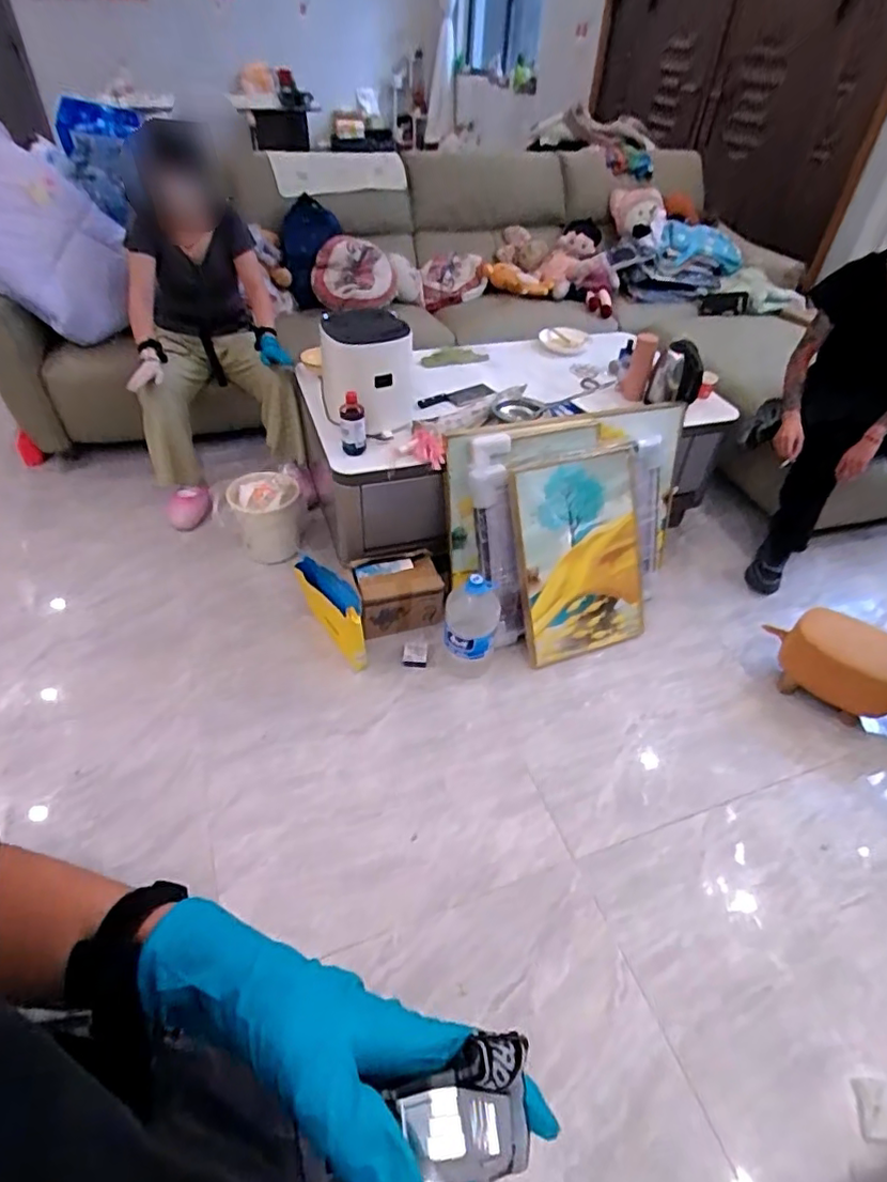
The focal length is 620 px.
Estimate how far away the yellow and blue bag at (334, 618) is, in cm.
177.4
